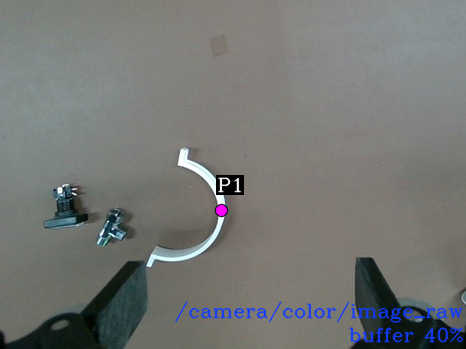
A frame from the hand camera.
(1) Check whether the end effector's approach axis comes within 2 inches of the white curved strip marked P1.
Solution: No.
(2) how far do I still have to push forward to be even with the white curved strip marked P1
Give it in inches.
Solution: 14.8
